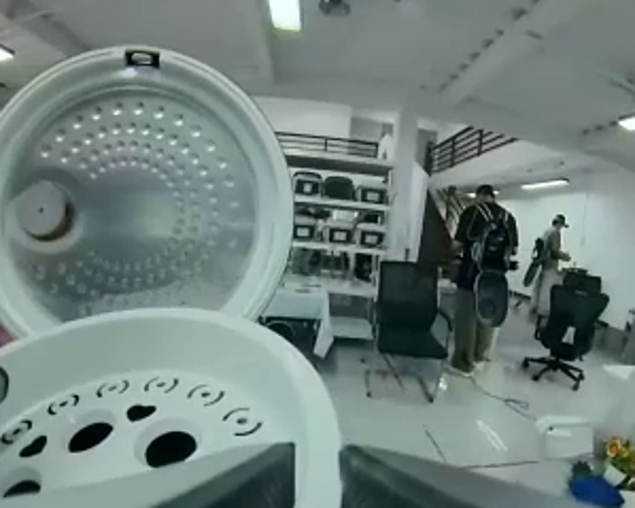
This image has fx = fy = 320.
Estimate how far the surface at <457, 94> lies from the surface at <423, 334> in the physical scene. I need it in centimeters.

roughly 258.2 cm

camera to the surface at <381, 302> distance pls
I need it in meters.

I'd estimate 2.389 m.

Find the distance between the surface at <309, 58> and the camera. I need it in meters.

The depth is 3.051 m.

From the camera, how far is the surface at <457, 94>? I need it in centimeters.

It's roughly 316.8 cm from the lens.

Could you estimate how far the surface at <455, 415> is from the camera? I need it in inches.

The camera is 78.4 in from the surface at <455, 415>.

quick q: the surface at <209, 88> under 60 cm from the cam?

Yes.

